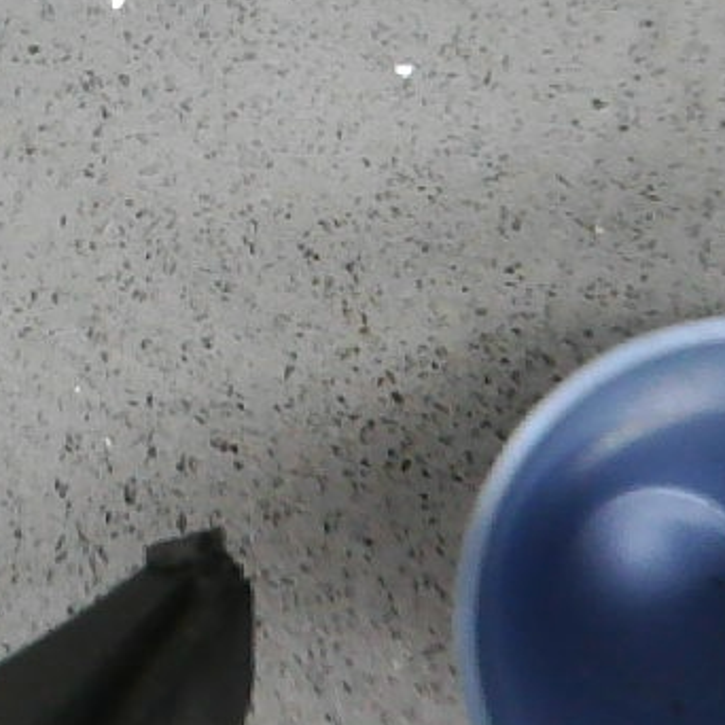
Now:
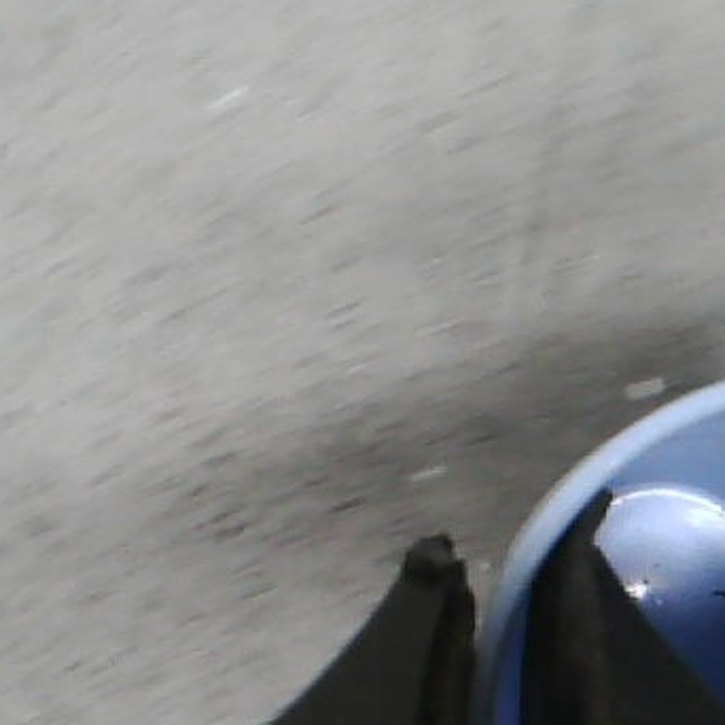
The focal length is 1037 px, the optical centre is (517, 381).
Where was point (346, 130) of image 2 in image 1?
[530, 102]
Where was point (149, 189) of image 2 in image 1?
[344, 143]
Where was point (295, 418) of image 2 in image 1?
[468, 363]
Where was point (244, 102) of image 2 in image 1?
[437, 70]
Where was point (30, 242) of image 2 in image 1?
[231, 183]
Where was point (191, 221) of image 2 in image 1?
[382, 175]
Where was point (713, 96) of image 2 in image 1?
out of view
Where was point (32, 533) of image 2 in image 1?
[218, 450]
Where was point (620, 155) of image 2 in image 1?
out of view
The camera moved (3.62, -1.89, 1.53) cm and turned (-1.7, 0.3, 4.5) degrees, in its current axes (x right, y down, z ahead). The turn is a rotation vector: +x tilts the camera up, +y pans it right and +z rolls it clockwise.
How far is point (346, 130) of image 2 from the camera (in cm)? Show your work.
Same point in image 1: (530, 102)
Lens distortion: small
Corrected for the turn = (530, 102) rotated by (1.7, -0.3, -4.5) degrees = (501, 69)
Disparity in x = 501 - 346 = 155 px
Pixels from centre = 501 - 517 = -16 px
Depth = (focal length × move right - pixels from centre × move ahead) / disparity = (1037 × 3.62 - (-16) × 1.53) / 155 = (3753.94 - (-24.48)) / 155 = 3778.42 / 155 = 24.4 cm
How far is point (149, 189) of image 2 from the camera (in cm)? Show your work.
Same point in image 1: (344, 143)
Lens distortion: small
Corrected for the turn = (344, 143) rotated by (1.7, -0.3, -4.5) degrees = (318, 125)
Disparity in x = 318 - 149 = 169 px
Pixels from centre = 318 - 517 = -199 px
Depth = (focal length × move right - pixels from centre × move ahead) / disparity = (1037 × 3.62 - (-199) × 1.53) / 169 = (3753.94 - (-304.47)) / 169 = 4058.41 / 169 = 24.0 cm
